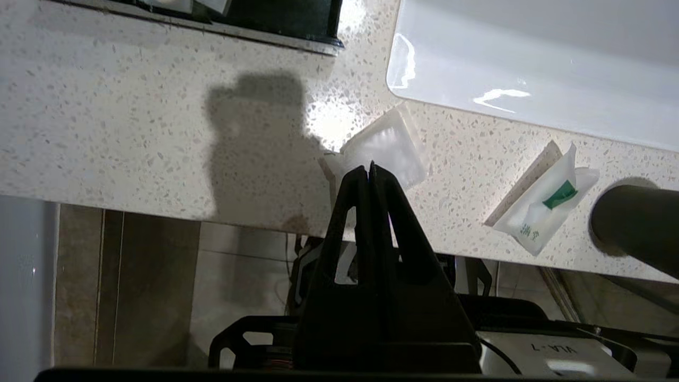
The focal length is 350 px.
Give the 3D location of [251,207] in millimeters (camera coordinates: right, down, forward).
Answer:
(-72, 11, 285)

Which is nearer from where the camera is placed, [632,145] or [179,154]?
[179,154]

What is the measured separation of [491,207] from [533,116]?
3.45 inches

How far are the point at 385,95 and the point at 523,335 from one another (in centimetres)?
37.5

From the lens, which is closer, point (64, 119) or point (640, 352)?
point (64, 119)

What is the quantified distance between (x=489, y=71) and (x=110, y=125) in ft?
1.006

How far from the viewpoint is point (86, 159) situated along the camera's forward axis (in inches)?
10.34

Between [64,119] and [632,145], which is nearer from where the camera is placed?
[64,119]

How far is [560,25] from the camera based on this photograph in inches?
11.48

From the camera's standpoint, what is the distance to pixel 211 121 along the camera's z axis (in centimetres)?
26.8

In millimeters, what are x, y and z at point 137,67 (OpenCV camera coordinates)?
(-149, -94, 255)

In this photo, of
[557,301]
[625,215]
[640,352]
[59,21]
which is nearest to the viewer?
[59,21]

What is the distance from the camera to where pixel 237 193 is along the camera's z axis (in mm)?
282

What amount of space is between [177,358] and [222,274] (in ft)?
1.050

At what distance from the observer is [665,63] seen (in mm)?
314

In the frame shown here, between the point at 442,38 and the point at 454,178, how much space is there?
4.59 inches

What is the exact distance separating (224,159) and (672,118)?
40.7 cm

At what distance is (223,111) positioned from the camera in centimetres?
26.8

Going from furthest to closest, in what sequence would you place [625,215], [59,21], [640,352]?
[640,352], [625,215], [59,21]

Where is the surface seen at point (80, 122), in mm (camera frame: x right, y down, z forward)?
(-193, -53, 257)

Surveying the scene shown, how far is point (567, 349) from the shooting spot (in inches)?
16.88

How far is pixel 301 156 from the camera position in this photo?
28.3 cm

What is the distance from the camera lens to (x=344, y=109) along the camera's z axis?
28.0 centimetres
